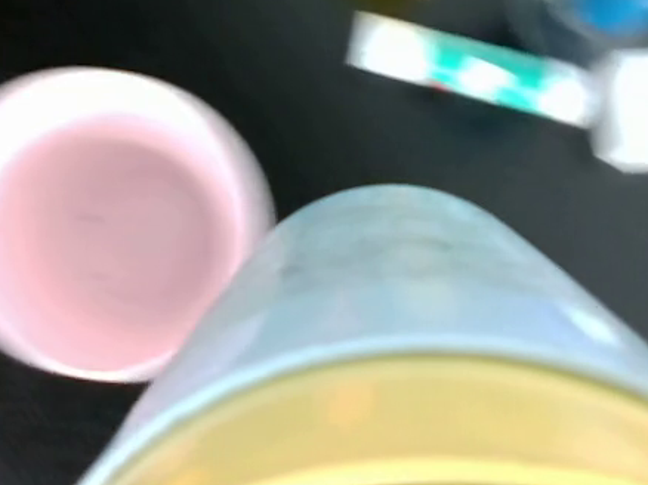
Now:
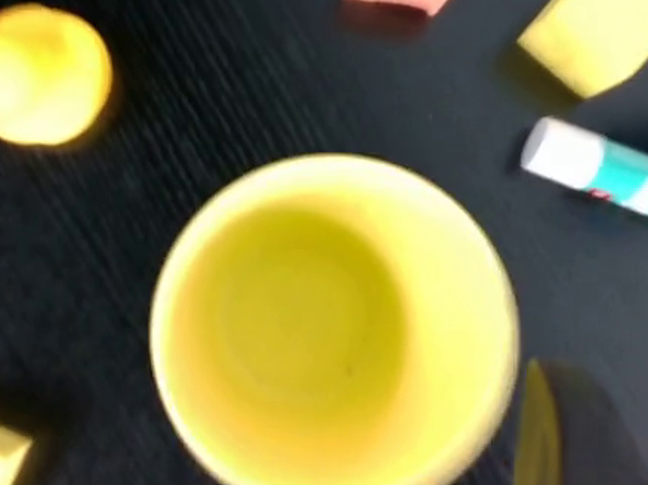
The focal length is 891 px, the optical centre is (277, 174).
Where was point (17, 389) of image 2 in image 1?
out of view
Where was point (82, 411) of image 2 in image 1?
out of view
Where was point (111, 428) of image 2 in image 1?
out of view
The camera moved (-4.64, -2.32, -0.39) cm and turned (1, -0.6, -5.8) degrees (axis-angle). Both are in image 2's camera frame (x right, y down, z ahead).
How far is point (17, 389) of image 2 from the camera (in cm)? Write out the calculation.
In image 1: out of view, so can't triangulate
Depth by eye ~ 31.6 cm
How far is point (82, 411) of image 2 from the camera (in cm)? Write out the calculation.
In image 1: out of view, so can't triangulate
Depth by eye ~ 31.8 cm
